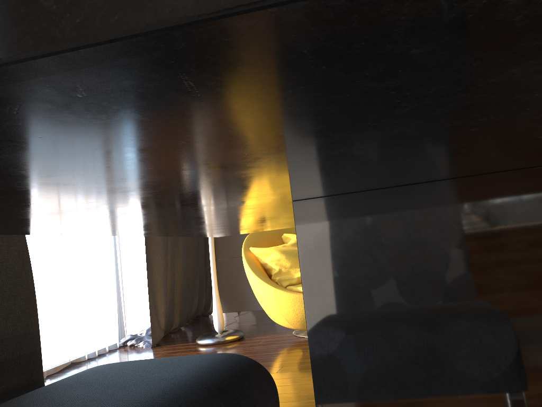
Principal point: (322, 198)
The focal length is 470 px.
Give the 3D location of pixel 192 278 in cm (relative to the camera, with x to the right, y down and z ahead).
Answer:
(-148, 91, 531)

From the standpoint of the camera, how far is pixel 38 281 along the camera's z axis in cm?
326

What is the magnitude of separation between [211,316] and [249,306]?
479 mm

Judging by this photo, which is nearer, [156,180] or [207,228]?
[156,180]

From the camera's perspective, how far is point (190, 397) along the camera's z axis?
0.63 meters

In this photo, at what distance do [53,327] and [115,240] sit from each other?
1.15 meters

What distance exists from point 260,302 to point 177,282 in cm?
178

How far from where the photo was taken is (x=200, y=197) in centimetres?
47

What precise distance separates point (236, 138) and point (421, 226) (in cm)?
35

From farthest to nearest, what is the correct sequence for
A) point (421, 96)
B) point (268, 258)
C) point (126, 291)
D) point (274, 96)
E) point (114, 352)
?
point (126, 291)
point (114, 352)
point (268, 258)
point (421, 96)
point (274, 96)

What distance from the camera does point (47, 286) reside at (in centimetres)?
336

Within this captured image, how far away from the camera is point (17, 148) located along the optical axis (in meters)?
0.23

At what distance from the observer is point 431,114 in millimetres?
257

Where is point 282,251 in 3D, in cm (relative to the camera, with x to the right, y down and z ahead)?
(-32, 42, 369)

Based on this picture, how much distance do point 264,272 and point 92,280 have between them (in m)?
1.49

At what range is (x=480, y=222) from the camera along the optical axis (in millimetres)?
550

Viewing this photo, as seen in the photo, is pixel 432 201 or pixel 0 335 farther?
pixel 0 335

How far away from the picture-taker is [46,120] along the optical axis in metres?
0.19

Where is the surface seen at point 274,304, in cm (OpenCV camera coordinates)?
(-34, 77, 337)

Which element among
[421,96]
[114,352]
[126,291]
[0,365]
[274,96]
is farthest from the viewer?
[126,291]

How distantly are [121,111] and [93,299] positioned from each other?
13.8ft

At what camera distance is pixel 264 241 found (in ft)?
13.3

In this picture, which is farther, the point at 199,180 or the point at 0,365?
the point at 0,365
